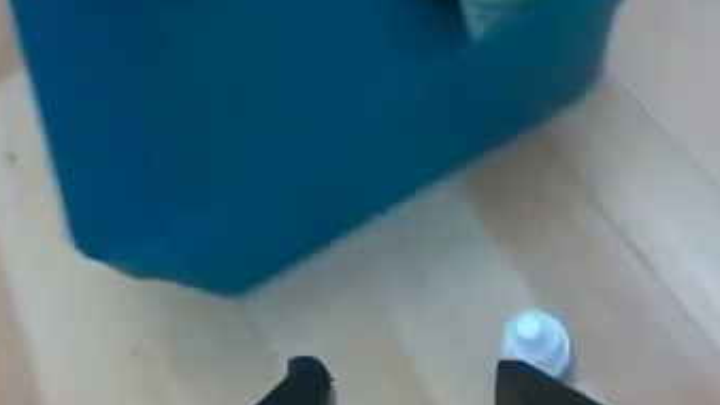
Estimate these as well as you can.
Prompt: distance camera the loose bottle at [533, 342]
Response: Somewhere near 7.1 in.

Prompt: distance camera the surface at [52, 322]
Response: Somewhere near 11.1 in.

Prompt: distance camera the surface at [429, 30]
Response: Somewhere near 11.1 in.

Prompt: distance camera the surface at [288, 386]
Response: Somewhere near 3.6 in.

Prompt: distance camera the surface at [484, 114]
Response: Somewhere near 8.7 in.

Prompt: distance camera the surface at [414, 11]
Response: Somewhere near 11.3 in.

